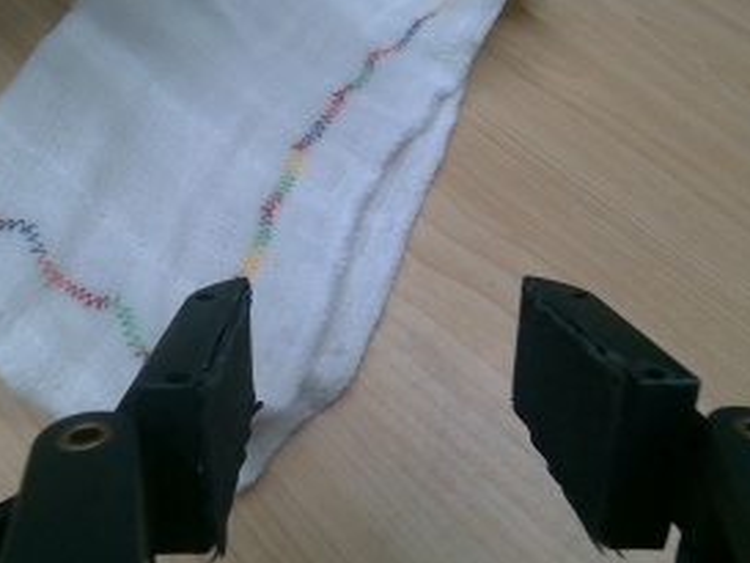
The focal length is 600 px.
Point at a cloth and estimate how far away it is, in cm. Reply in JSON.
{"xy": [204, 149], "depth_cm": 19.7}
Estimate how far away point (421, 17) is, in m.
0.249
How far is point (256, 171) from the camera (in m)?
0.197
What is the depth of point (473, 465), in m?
0.164
